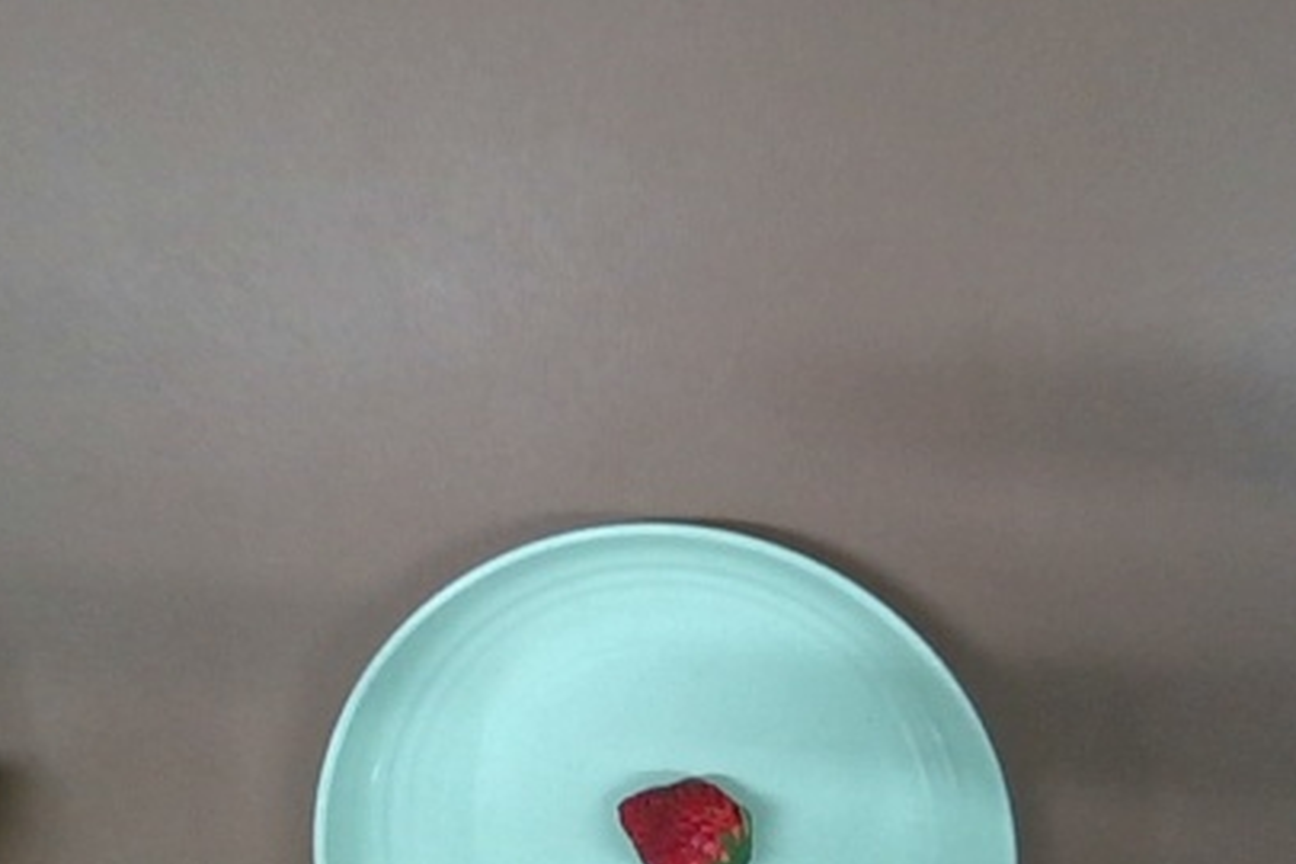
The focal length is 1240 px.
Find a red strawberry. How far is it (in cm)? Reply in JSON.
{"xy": [692, 833], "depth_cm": 34.2}
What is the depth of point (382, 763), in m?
0.362
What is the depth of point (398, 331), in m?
0.356
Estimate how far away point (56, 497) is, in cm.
37.3
